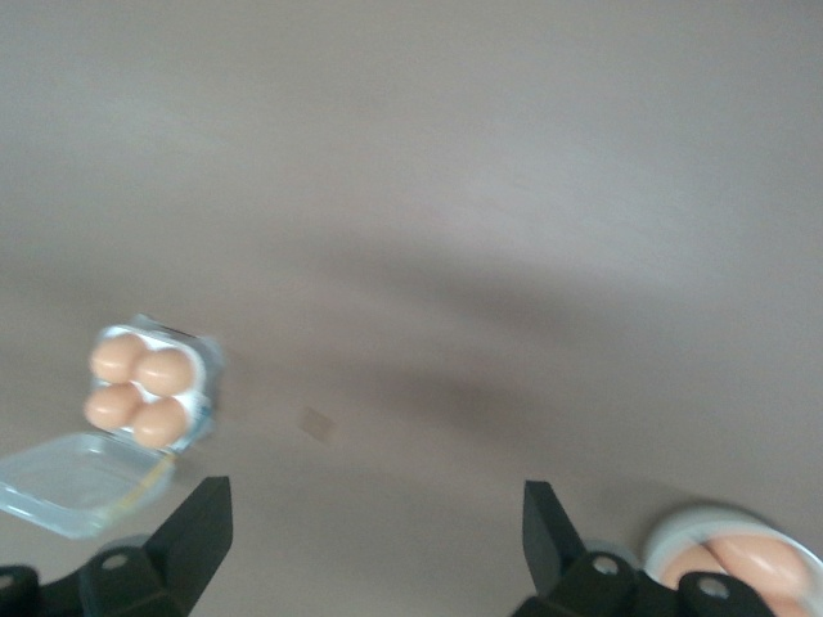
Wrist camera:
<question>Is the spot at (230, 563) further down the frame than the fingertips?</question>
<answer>Yes.</answer>
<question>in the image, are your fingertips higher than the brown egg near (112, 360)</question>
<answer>No.</answer>
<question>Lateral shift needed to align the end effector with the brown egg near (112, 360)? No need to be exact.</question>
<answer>24 cm left.</answer>
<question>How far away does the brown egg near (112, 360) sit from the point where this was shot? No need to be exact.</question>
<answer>Approx. 41 cm.</answer>
